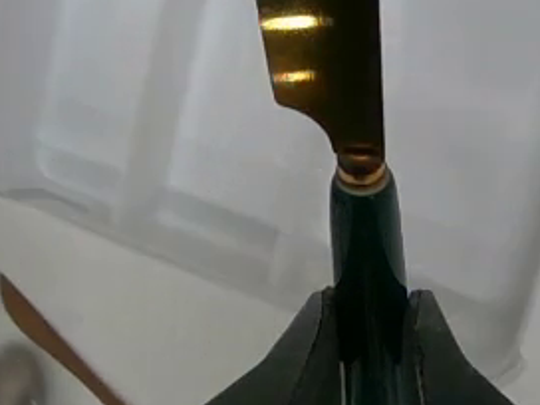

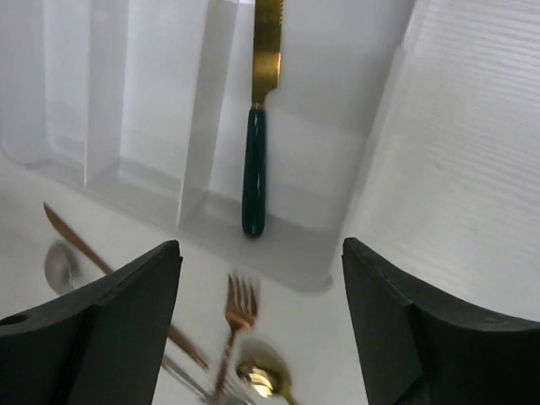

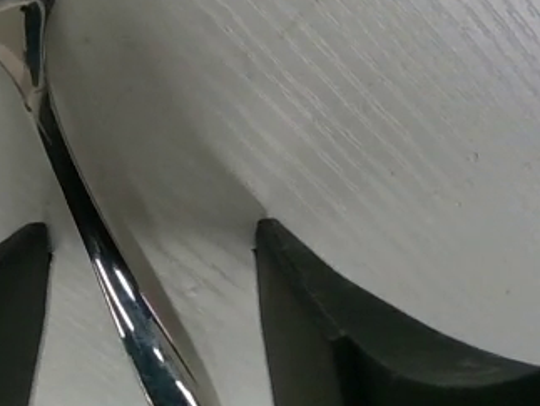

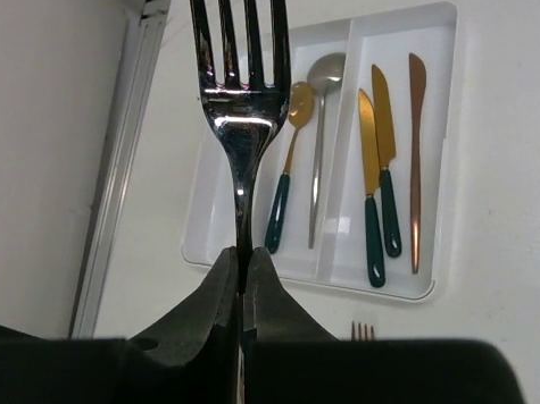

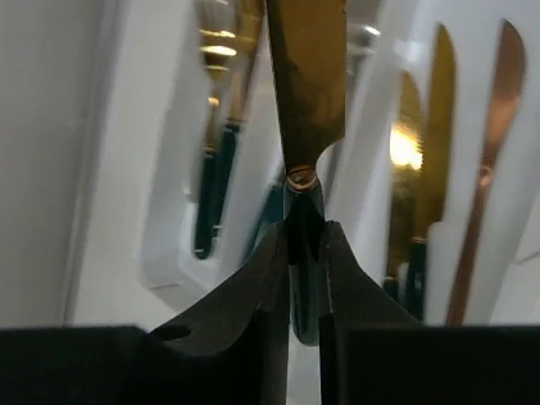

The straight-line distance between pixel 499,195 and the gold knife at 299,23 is 17 cm.
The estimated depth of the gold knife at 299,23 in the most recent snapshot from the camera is 10 cm.
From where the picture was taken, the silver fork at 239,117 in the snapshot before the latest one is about 13 cm away.
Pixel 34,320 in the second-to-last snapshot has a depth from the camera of 66 cm.
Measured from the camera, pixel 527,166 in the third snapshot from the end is 15 cm away.
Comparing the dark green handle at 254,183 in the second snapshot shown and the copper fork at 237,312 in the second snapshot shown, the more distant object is the copper fork.
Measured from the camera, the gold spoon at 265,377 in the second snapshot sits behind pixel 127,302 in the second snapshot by 18 cm.
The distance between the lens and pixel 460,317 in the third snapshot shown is 17 cm.
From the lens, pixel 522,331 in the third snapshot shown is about 17 cm away.
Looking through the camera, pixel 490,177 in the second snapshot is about 19 cm away.
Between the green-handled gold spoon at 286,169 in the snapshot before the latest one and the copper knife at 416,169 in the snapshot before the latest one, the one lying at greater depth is the green-handled gold spoon.
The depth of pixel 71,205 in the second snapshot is 33 cm.
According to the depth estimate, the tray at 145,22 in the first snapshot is 38 cm from the camera.
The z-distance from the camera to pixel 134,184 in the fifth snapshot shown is 48 cm.
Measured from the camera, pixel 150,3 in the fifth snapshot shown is 45 cm away.
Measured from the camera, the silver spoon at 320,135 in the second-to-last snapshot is 47 cm away.
